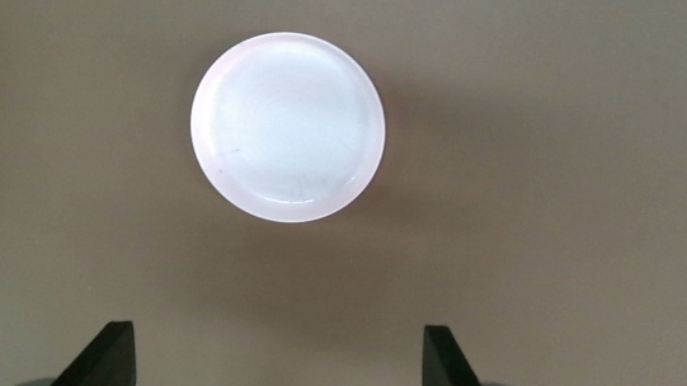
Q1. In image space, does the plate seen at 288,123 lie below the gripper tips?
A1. no

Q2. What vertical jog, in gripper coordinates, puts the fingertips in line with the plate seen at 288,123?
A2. 5.6 cm up

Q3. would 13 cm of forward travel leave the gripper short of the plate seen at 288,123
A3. yes

